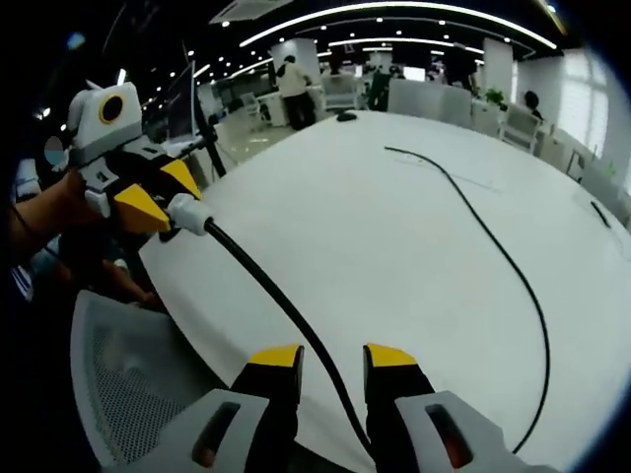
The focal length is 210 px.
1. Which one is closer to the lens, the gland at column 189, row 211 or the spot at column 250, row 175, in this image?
The gland at column 189, row 211.
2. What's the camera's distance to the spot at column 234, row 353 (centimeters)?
21.4cm.
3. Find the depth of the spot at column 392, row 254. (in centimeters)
28.8cm.
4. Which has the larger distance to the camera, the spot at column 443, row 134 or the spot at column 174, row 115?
The spot at column 443, row 134.
